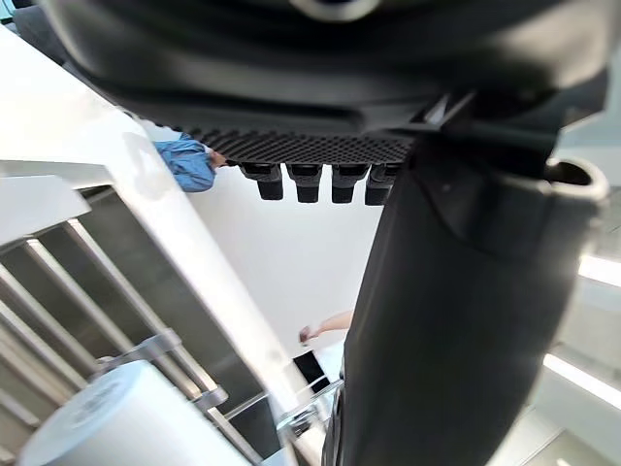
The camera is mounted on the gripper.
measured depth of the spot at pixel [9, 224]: 16 cm
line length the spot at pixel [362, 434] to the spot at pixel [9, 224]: 21 cm
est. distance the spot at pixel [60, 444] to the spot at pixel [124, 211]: 26 cm
